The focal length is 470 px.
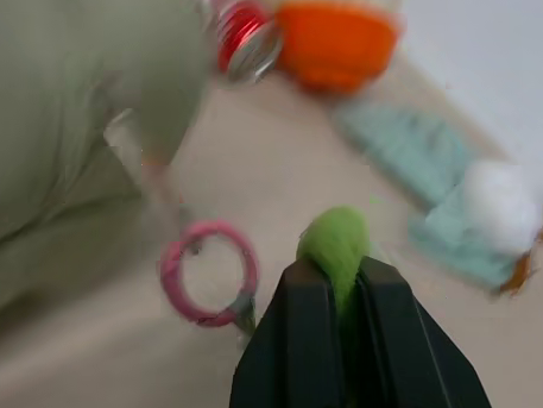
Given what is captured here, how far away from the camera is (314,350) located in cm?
6.5

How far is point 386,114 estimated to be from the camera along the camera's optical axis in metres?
0.441

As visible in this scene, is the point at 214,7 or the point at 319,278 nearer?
the point at 319,278

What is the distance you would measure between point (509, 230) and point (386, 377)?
325 millimetres

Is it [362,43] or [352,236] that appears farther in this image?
[362,43]

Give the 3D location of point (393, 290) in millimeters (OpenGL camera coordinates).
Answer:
(20, -14, -74)

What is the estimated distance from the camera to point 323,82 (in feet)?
1.284

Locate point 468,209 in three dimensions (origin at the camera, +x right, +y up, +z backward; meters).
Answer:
(0.146, -0.005, -0.342)

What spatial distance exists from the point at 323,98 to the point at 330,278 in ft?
1.154

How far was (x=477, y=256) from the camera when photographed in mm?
358

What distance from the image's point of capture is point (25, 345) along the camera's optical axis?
174 millimetres

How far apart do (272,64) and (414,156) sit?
13.8 centimetres

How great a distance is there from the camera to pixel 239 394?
6.3cm

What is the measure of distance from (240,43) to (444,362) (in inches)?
12.55

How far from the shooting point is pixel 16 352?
0.171 meters

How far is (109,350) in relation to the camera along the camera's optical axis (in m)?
0.183

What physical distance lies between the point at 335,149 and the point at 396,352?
0.323 m

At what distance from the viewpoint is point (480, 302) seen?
1.126 ft

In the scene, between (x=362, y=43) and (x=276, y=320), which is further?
(x=362, y=43)

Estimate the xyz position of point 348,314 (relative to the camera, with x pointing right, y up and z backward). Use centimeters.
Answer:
(1.3, -1.9, -7.8)
